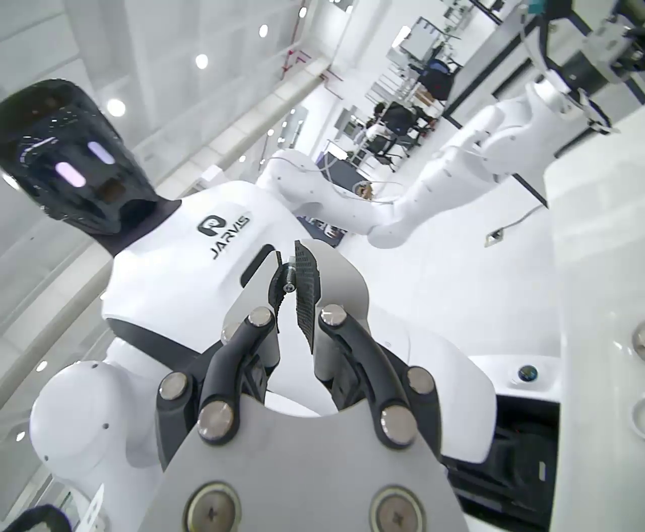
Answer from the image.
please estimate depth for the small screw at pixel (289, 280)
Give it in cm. about 12.4cm
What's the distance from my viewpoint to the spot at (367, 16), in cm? about 481.3cm
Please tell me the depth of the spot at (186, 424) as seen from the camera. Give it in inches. about 2.4in
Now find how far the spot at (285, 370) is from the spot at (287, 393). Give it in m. about 0.037m
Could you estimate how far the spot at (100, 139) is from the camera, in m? about 0.326m
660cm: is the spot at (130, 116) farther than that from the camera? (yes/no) no
